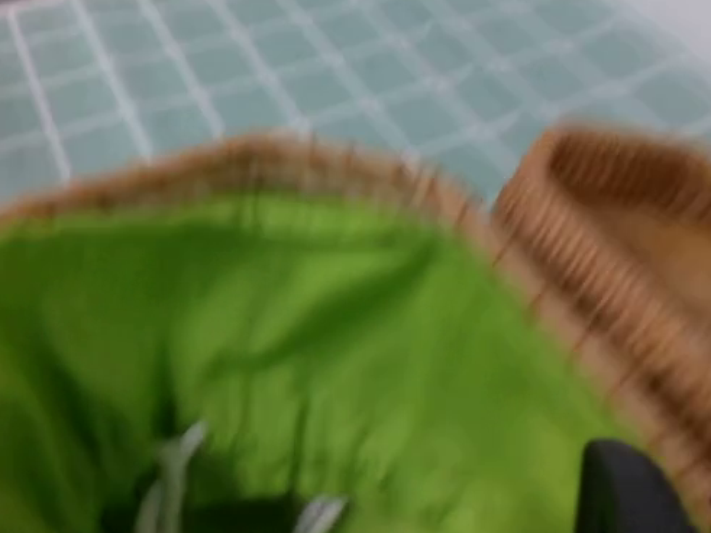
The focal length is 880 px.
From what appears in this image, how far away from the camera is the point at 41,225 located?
0.22 metres

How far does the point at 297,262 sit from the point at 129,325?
0.167 feet

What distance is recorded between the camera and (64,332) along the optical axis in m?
0.24

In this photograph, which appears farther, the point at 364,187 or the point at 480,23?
the point at 480,23

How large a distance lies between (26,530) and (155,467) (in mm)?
50

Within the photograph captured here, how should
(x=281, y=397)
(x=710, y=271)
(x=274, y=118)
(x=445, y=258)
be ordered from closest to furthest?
1. (x=445, y=258)
2. (x=281, y=397)
3. (x=710, y=271)
4. (x=274, y=118)

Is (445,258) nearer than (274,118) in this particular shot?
Yes

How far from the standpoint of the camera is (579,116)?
1.465 feet

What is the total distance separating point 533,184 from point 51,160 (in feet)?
0.86

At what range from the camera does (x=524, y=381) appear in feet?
0.73

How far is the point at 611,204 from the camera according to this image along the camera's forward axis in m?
0.39

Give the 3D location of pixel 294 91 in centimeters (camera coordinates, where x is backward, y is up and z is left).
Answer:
(-47.1, 9.4, 3.3)

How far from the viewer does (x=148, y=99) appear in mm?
470

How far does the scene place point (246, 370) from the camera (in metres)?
0.27

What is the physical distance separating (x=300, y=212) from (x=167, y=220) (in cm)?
3.6

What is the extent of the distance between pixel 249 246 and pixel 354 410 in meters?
0.06

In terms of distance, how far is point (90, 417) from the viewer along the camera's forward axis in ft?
0.83

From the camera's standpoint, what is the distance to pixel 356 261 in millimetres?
243

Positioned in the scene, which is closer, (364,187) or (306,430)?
(364,187)

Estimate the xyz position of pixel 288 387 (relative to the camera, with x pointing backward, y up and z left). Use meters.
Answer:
(-0.272, -0.038, 0.021)

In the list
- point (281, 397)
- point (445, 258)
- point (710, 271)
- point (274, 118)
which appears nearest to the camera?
point (445, 258)

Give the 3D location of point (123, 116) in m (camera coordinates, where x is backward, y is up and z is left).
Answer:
(-0.461, 0.079, 0.122)

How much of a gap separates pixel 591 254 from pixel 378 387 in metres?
0.07
